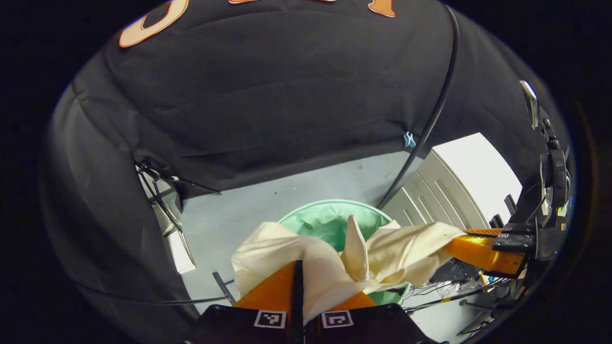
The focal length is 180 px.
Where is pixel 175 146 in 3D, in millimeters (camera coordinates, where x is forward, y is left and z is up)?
(653, 598, 149)

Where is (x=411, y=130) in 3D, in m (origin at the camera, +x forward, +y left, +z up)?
(0.967, -0.665, 0.312)

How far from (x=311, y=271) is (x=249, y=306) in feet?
0.19

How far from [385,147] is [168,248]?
150.7 centimetres

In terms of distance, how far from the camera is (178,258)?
2.220 feet

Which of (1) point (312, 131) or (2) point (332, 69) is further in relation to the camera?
(1) point (312, 131)

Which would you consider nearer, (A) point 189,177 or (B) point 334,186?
(A) point 189,177

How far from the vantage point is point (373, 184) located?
1092 mm

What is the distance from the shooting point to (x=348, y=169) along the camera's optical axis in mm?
1148

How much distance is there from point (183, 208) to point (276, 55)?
3.462 ft

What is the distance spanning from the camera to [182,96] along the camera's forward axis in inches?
19.05

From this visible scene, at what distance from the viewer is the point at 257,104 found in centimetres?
63.1

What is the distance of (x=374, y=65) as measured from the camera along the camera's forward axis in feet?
1.85

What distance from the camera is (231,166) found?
0.88m

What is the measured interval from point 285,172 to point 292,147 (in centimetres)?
20.8

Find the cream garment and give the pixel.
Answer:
[333,260]

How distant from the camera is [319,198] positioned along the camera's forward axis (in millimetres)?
1011

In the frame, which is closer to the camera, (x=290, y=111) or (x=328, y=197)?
(x=290, y=111)
